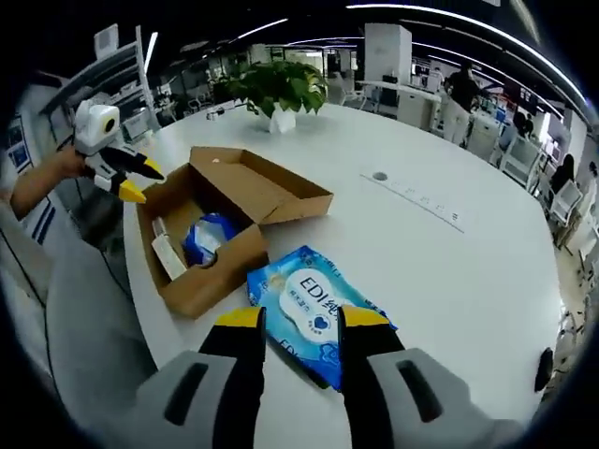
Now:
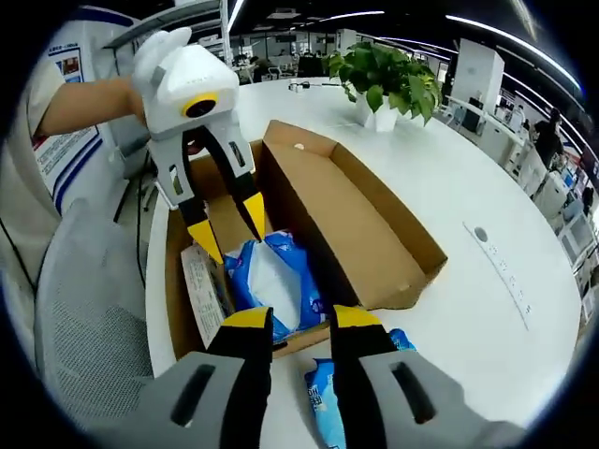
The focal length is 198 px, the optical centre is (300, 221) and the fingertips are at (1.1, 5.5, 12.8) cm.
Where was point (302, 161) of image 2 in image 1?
[220, 169]
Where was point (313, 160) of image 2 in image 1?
[228, 167]
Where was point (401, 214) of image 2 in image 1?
[290, 178]
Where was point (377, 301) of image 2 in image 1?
[264, 217]
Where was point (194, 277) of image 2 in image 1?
[162, 251]
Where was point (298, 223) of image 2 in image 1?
[221, 205]
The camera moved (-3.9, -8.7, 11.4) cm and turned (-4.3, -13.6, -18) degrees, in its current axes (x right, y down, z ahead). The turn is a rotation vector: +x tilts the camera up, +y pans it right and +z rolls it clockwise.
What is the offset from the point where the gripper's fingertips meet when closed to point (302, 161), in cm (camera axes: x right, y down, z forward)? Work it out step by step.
Match in image 1: (220, 169)
Lens distortion: too large to triangulate
Depth ≈ 30.6 cm
Right of the camera ≈ 0.4 cm
Down from the camera ≈ -9.6 cm
Offset = (right, down, depth) - fingertips = (0.4, -9.6, 30.6) - (1.1, 5.5, 12.8) = (-0.7, -15.1, 17.8) cm
Would closing now pinch that exact spot? no
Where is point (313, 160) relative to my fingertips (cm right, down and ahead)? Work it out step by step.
Match in image 1: (228, 167)
Lens distortion: too large to triangulate
Depth ≈ 33.3 cm
Right of the camera ≈ 2.2 cm
Down from the camera ≈ -10.6 cm
Offset = (right, down, depth) - fingertips = (2.2, -10.6, 33.3) - (1.1, 5.5, 12.8) = (1.1, -16.1, 20.5) cm
Would closing now pinch that exact spot? no
